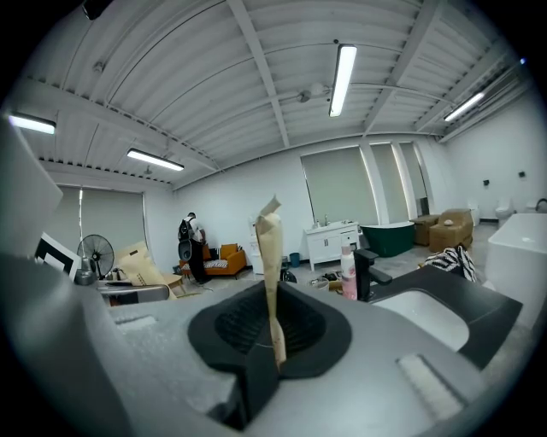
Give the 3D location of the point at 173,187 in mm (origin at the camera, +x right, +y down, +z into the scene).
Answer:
(-3301, -1031, 3553)

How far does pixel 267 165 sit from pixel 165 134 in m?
2.257

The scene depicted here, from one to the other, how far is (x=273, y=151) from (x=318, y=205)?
5.363 ft

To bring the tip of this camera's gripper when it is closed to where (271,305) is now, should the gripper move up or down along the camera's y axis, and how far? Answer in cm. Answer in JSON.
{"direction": "down", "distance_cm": 2.1}

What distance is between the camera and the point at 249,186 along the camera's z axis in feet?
10.358

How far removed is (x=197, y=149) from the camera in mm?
2368

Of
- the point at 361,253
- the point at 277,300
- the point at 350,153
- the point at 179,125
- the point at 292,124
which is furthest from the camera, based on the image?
the point at 350,153

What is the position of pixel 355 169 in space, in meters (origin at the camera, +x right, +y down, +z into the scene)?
(1.951, -1.198, 2.731)

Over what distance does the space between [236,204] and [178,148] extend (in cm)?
181.5

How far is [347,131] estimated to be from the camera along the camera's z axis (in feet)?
7.973

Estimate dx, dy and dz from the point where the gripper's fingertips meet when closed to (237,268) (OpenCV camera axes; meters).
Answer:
(-0.842, 1.077, 2.657)

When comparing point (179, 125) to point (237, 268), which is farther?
point (237, 268)

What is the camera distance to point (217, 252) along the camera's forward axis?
318.0 cm

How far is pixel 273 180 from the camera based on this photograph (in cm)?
303.8

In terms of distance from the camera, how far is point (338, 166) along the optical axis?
280.8cm

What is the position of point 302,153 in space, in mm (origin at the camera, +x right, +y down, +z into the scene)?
(666, -1593, 2904)

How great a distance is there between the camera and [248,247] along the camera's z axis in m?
3.170

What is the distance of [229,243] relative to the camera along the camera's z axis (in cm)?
327.5

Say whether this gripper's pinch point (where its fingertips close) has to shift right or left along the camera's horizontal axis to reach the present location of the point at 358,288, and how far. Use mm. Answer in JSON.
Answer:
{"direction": "right", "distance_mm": 315}

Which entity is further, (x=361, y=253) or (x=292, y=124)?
(x=292, y=124)

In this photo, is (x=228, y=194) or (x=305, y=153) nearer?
(x=305, y=153)

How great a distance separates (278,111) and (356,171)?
2.271 m

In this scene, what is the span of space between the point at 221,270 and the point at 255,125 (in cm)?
304.1

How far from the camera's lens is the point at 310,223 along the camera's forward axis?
2.864 m

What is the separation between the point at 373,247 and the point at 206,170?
14.790 feet

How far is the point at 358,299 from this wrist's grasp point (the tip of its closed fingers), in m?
0.494

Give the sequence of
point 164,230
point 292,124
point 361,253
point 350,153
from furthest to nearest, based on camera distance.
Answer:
point 164,230 → point 350,153 → point 292,124 → point 361,253
